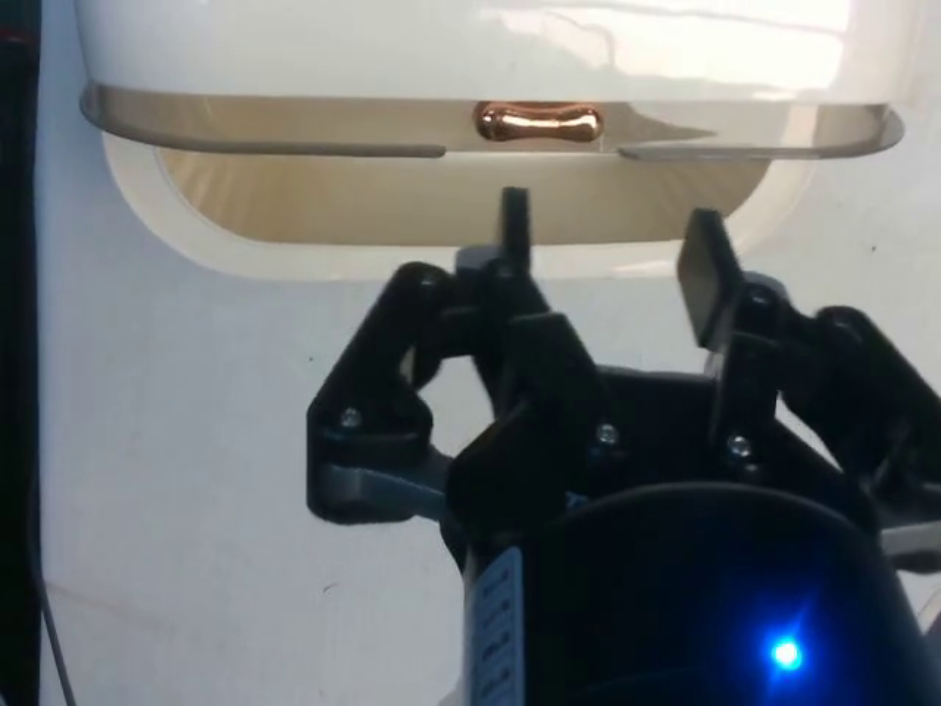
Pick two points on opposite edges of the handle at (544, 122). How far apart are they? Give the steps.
Real size ~ 4.6 cm
Opposite edges: (475, 122), (602, 122)
Size in pixels = 602 - 475 = 127 px
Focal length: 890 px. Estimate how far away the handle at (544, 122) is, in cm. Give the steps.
Depth = focal length * real size / size in pixels = 890 * 4.6 / 127 = 32.2 cm
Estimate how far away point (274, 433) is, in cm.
67.1
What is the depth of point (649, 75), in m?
0.31
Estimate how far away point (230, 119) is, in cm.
30.3
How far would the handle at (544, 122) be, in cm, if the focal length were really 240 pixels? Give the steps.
Depth = focal length * real size / size in pixels = 240 * 4.6 / 127 = 8.7 cm
